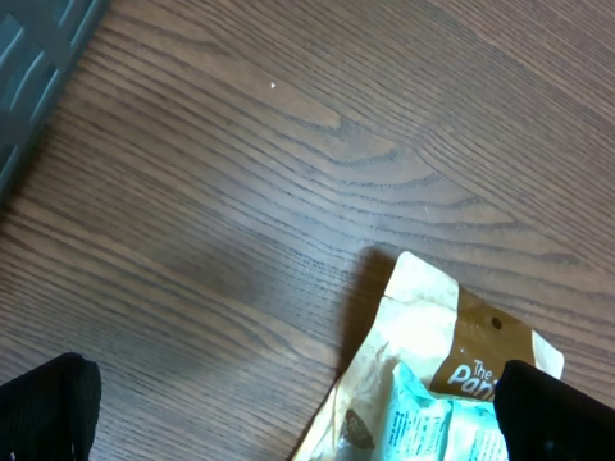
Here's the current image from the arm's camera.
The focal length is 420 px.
Query: Range to point (x=89, y=92)?
Result: 216 mm
Query: the camera and the snack pouch at (x=445, y=339) more than 500 mm apart?
Result: no
Query: Which is at a greater distance from the camera, point (x=509, y=82) or point (x=10, y=302)?
Result: point (x=509, y=82)
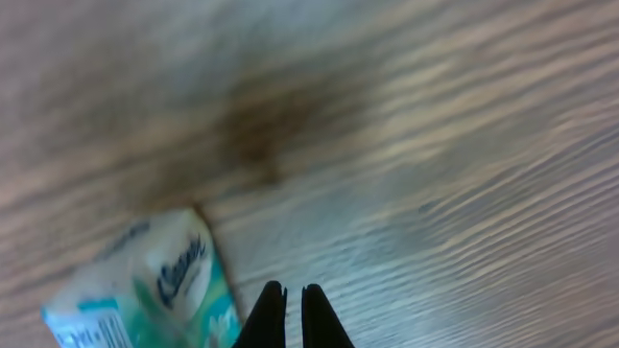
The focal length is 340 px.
Query: Range to point (x=95, y=142)?
Result: 114 mm
Query: the camera and point (x=425, y=70) more than 65 mm apart?
Result: yes
Query: Which is at a greater distance from the camera, point (x=562, y=341) or point (x=300, y=174)?
Result: point (x=562, y=341)
